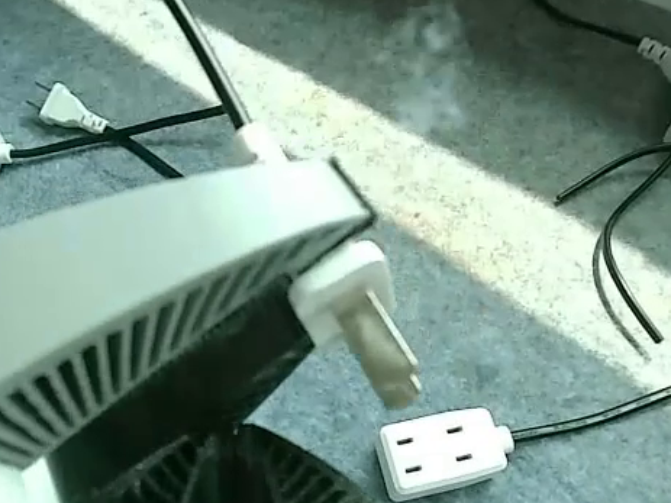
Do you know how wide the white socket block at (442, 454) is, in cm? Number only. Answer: 3.1
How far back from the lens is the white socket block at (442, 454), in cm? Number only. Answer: 27.0
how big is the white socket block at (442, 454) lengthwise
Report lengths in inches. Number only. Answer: 2.3
